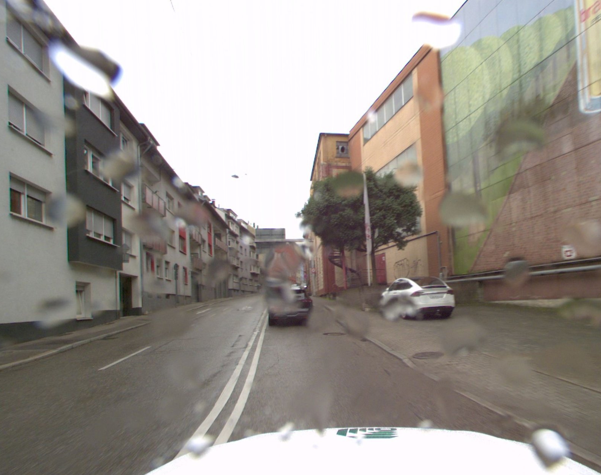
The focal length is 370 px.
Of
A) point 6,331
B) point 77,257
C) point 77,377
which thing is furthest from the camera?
point 77,257

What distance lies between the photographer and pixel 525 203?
664 inches

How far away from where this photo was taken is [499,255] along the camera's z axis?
1837 cm

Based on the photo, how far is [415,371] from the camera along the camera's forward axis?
21.5 ft

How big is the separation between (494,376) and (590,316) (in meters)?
9.87

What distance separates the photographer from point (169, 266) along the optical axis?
31.0 m

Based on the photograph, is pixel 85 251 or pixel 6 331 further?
pixel 85 251

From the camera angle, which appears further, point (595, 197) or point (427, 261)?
point (427, 261)

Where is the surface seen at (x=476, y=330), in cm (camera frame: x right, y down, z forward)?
(559, 286, 1060)

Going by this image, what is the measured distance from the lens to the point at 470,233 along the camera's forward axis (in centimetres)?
2075

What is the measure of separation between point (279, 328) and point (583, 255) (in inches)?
511

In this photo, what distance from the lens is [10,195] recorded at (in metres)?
13.7

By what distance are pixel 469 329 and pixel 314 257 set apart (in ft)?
123

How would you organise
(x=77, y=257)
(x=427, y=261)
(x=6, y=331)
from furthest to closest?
1. (x=427, y=261)
2. (x=77, y=257)
3. (x=6, y=331)

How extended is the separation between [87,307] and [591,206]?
22218 mm

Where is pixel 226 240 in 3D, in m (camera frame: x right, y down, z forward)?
(-10.83, 0.71, 59.75)

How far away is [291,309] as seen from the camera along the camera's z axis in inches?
556

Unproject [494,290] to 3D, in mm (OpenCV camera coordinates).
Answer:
(10525, 2722, 18204)

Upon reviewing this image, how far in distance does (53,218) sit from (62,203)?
0.97m

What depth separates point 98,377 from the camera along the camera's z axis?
7.86 meters

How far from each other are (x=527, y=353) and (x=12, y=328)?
1510 cm

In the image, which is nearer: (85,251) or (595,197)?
(595,197)

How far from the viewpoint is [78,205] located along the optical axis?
17087 mm
